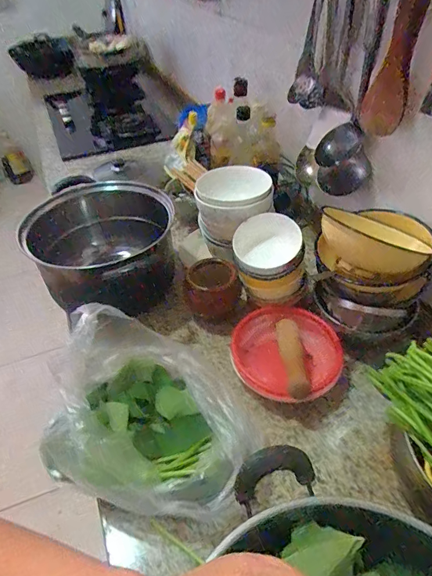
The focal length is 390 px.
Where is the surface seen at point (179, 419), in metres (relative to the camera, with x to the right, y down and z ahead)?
(-0.055, 0.199, 0.592)

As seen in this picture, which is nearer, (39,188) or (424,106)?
(424,106)

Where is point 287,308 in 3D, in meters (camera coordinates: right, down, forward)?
(0.126, 0.035, 0.690)

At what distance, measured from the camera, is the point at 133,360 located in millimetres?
643

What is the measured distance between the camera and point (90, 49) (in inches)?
50.90

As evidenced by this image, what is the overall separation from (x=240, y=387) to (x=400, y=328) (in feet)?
0.921

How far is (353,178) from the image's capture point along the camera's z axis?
28.51 inches

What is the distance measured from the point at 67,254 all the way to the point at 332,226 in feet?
1.979

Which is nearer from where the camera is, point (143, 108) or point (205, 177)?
point (205, 177)

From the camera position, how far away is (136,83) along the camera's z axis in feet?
4.864

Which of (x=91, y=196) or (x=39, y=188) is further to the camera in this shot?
(x=91, y=196)

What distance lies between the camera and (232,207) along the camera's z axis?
0.699 meters

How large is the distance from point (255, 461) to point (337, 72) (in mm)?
678

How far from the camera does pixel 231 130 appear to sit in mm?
913

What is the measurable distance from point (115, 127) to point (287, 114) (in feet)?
3.245

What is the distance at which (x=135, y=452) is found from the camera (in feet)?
1.561

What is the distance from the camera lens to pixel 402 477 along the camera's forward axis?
53.5 centimetres

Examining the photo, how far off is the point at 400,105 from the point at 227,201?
0.314 metres

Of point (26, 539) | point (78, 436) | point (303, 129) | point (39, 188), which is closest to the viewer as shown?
point (26, 539)

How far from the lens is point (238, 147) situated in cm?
93.1

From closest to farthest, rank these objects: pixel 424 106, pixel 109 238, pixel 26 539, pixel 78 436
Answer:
1. pixel 26 539
2. pixel 78 436
3. pixel 424 106
4. pixel 109 238

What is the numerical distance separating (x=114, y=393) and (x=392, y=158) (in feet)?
1.984

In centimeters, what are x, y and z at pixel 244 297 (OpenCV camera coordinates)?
(5.6, 1.9, 76.2)
